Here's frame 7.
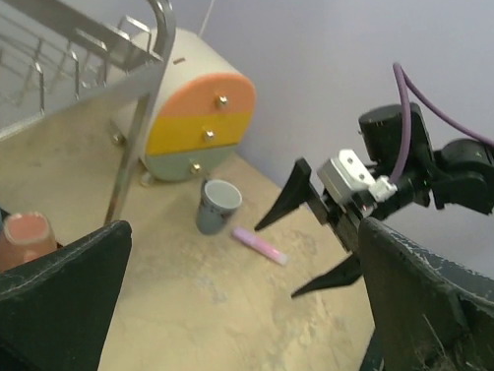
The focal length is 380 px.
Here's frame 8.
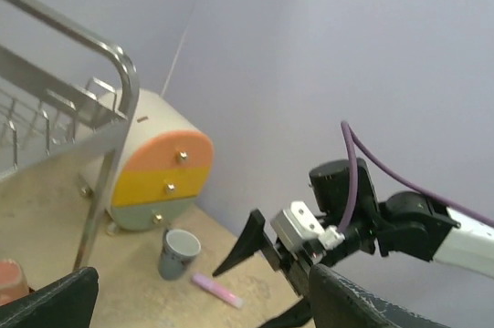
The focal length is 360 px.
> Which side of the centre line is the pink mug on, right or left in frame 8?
left
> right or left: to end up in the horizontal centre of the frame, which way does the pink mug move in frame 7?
right
